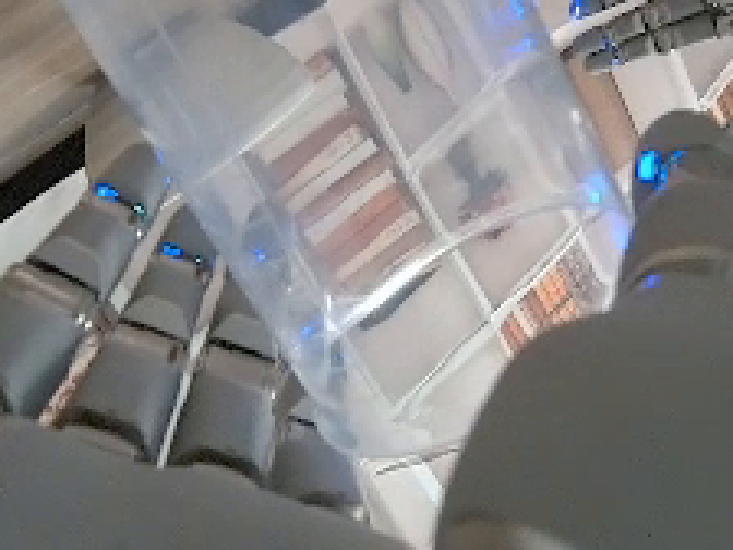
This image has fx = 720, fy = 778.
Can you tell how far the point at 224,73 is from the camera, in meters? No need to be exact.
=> about 0.11 m
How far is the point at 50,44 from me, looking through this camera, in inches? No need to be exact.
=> about 8 in
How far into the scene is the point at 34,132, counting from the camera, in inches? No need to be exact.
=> about 16 in
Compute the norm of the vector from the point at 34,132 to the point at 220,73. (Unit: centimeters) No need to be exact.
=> about 35 cm
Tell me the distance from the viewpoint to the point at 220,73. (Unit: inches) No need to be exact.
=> about 4 in
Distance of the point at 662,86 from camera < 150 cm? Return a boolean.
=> true
